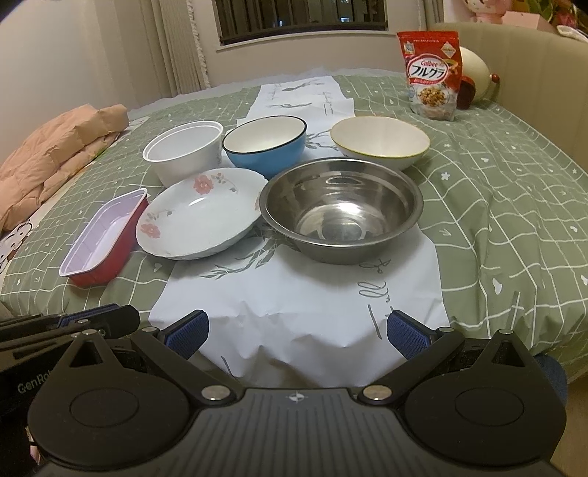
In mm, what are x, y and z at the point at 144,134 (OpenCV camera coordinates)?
(-533, -399, 793)

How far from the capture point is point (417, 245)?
0.875 ft

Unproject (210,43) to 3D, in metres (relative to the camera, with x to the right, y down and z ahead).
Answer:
(-0.727, -1.717, 1.741)

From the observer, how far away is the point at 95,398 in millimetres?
43

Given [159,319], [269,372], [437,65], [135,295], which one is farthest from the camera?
[437,65]

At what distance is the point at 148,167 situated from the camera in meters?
0.545

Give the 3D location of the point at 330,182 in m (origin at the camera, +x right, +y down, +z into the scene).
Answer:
(0.041, -0.083, 0.338)

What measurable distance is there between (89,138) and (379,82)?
3.592 feet

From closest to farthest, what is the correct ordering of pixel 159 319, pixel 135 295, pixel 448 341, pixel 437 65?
pixel 448 341, pixel 159 319, pixel 135 295, pixel 437 65

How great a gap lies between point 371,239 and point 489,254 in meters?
0.138

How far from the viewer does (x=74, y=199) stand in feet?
1.693

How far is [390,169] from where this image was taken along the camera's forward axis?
0.308 meters

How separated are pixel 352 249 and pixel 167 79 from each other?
8.138 feet

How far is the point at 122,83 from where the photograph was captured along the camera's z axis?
54.15 inches

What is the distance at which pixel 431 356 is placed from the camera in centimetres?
7.1

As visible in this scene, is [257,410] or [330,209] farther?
[330,209]

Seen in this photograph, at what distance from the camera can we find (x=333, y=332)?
0.694 feet

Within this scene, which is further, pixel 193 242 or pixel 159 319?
pixel 193 242

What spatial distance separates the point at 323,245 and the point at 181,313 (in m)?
0.151

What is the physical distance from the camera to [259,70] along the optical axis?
6.282ft

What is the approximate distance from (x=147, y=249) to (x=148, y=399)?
285mm

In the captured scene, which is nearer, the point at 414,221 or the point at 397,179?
the point at 414,221

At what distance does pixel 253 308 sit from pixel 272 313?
1.8 centimetres
